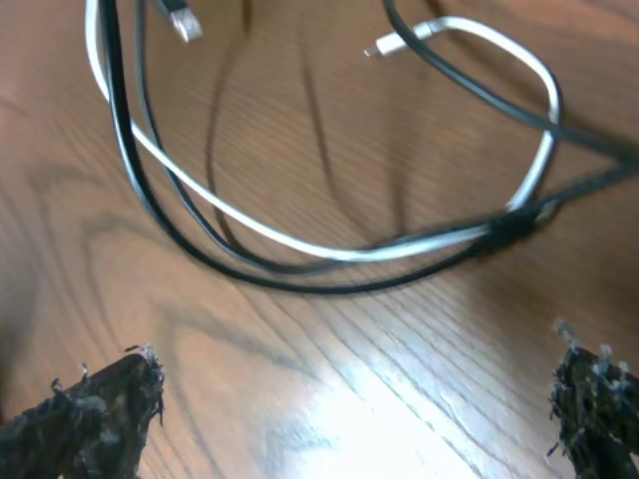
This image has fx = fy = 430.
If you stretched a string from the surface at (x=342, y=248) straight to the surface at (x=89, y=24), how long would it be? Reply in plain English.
The distance separating the surface at (x=342, y=248) and the surface at (x=89, y=24) is roughly 31.8 cm.
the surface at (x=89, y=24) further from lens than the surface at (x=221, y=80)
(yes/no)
Yes
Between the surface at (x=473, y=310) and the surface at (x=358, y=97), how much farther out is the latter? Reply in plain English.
Subtracting the depth of the surface at (x=473, y=310) from that of the surface at (x=358, y=97) gives 4.8 cm.
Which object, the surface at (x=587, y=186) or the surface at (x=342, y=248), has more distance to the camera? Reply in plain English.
Of the surface at (x=587, y=186) and the surface at (x=342, y=248), the one farther from the camera is the surface at (x=342, y=248).
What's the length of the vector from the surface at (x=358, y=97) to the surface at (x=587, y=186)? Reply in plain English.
The direct distance between the surface at (x=358, y=97) and the surface at (x=587, y=186) works out to 11.2 cm.
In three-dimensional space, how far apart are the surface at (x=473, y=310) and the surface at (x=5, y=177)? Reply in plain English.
The distance of the surface at (x=473, y=310) from the surface at (x=5, y=177) is about 41.9 cm.
